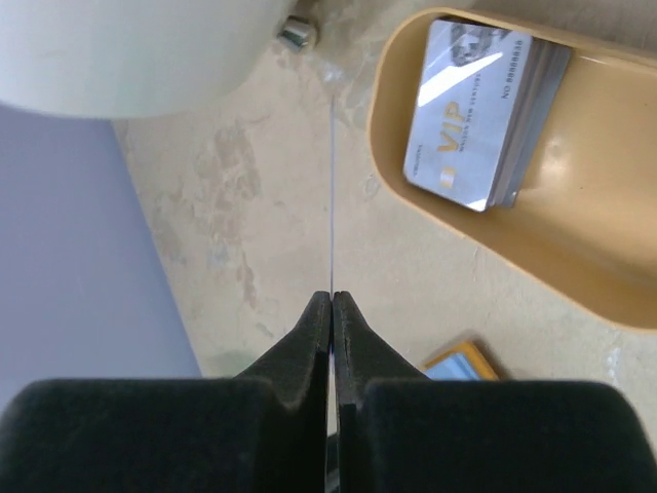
What's the distance from my viewpoint to the spot at pixel (x=448, y=45)? Report lengths in inches. Leave out the unit.
Answer: 8.6
Which is closer: the spot at pixel (x=17, y=167), the spot at pixel (x=634, y=93)?
Answer: spot at pixel (x=634, y=93)
depth of the spot at pixel (x=180, y=215)
Report lengths in inches. Leave out the unit.
Answer: 24.9
Judging by depth only, is the spot at pixel (x=462, y=280) nearer to the viewer than the spot at pixel (x=636, y=254)?
Answer: no
Estimate the real-world distance between the spot at pixel (x=424, y=166) and the spot at pixel (x=462, y=280). Report lengths in inches. Leave out the unit.
Answer: 3.5
